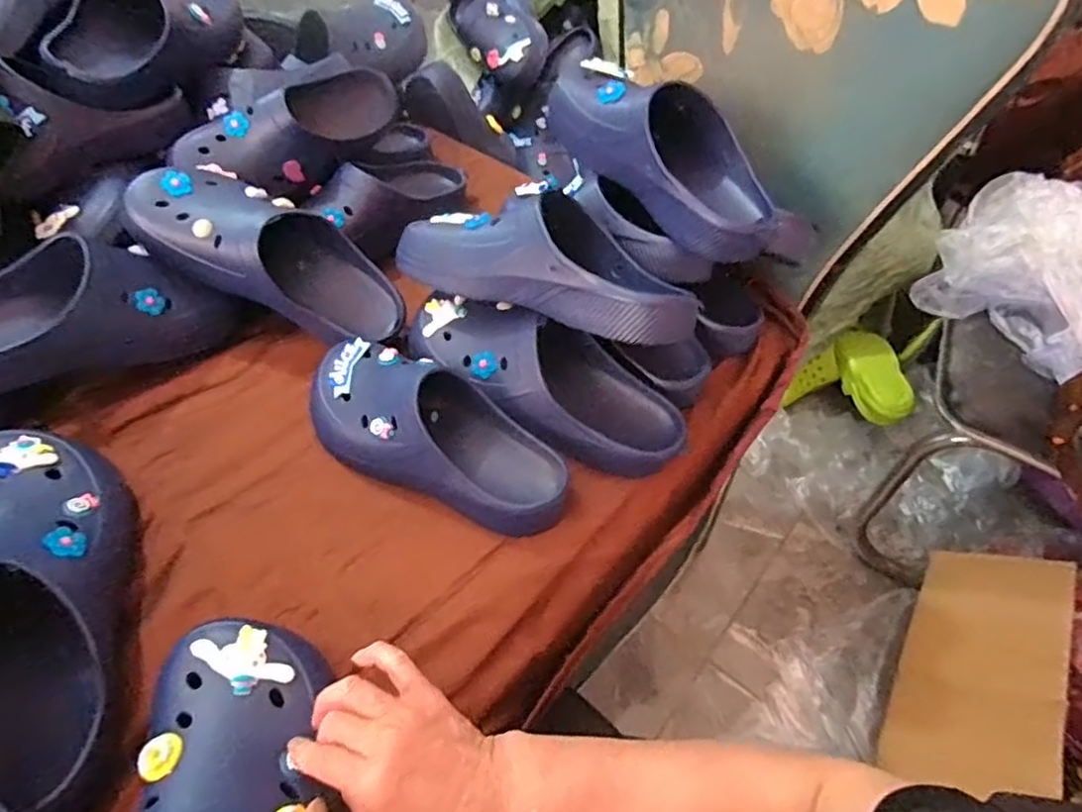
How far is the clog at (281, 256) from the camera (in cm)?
62.6
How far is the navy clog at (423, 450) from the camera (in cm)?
56.0
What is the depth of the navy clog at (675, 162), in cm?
60.0
